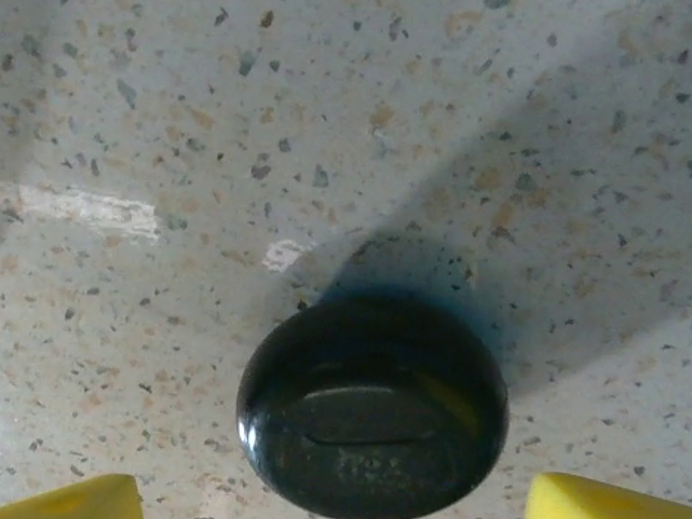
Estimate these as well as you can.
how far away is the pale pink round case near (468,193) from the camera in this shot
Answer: not in frame
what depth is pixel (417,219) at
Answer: 9.8 cm
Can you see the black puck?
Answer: yes
